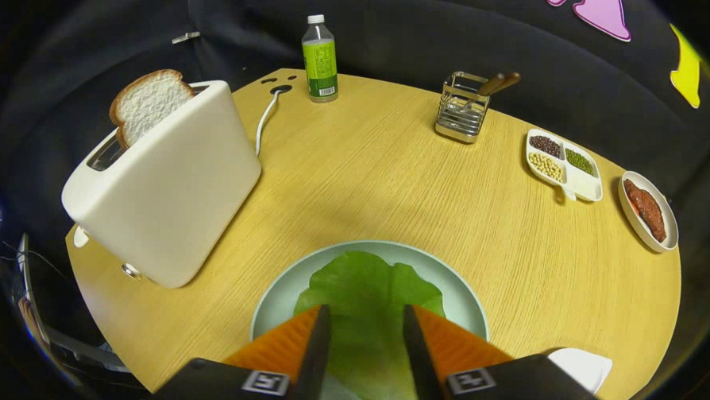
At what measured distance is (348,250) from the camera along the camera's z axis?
243 millimetres

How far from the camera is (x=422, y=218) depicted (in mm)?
303

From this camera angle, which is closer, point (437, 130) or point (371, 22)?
point (437, 130)

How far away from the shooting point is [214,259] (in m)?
0.273

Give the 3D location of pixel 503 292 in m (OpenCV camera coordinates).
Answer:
(0.156, 0.113, 0.229)

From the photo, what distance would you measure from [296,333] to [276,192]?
26.1 centimetres

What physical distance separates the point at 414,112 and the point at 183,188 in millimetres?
428

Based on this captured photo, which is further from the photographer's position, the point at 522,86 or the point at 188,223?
the point at 522,86

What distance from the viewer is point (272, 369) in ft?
0.250

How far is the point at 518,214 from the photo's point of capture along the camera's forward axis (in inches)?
11.67

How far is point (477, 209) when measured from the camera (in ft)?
1.007

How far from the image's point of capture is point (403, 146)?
40.1cm

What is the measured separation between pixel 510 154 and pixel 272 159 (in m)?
0.395

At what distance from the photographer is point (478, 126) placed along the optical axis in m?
0.374

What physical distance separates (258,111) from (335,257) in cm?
44.4

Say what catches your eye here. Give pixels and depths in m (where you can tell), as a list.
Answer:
- flat green lettuce leaf (368, 307)
- round pale-green plate (467, 303): 0.203 m
- white bread slice (148, 104)
- cream toaster (169, 188): 0.197 m

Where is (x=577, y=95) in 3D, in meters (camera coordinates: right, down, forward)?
(0.486, -0.273, 0.369)

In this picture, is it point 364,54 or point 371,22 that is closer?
point 371,22
